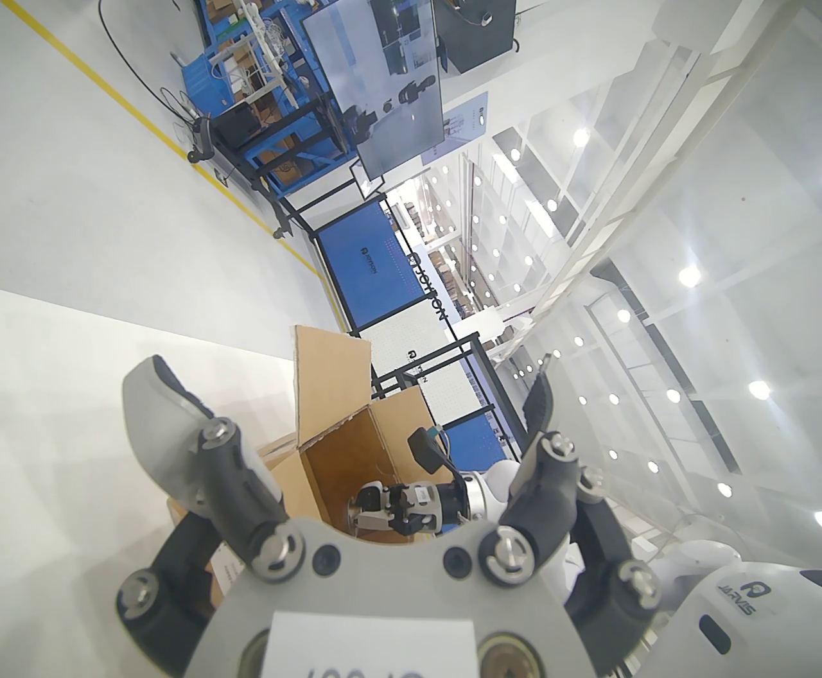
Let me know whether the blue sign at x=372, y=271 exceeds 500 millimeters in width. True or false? True.
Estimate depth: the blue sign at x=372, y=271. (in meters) 3.627 meters.
